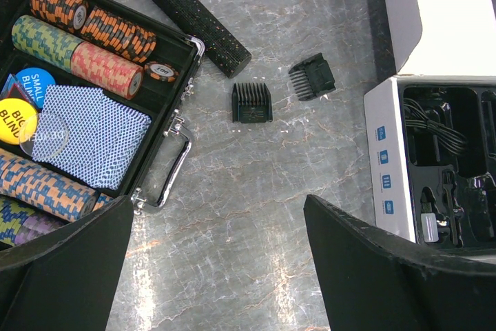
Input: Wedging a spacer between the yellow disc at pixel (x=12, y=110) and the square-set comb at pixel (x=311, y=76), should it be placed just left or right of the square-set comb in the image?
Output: left
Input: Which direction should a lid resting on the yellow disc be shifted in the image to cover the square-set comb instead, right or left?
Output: right
